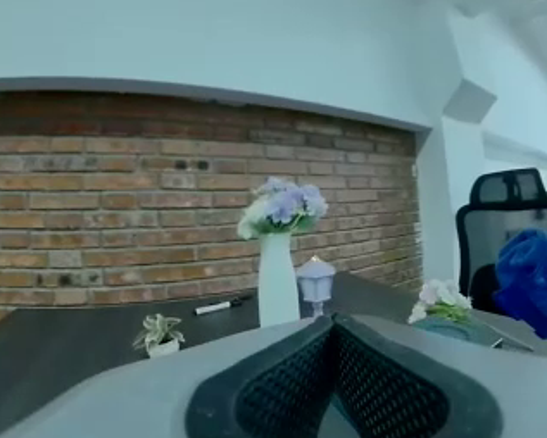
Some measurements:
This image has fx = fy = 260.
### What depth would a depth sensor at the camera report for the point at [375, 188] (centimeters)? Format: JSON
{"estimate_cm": 112.7}

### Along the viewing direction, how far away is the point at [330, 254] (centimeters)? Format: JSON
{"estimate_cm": 104.6}

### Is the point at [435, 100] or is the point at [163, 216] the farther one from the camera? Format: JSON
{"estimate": "point at [435, 100]"}

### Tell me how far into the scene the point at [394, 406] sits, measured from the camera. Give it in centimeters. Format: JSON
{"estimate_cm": 7.0}

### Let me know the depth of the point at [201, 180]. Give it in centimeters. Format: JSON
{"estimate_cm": 88.0}

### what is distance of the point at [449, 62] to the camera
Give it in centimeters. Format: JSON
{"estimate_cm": 93.0}

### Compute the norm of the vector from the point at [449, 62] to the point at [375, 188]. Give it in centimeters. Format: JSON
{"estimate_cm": 73.9}

